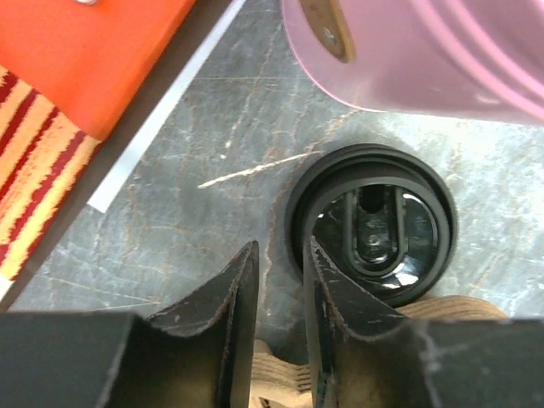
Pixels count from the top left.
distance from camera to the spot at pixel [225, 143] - 7.5 inches
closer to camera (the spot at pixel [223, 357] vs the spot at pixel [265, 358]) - The spot at pixel [223, 357]
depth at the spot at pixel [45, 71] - 6.8 inches
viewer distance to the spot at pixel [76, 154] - 7.0 inches
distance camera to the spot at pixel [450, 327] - 1.3 inches
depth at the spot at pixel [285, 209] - 7.9 inches
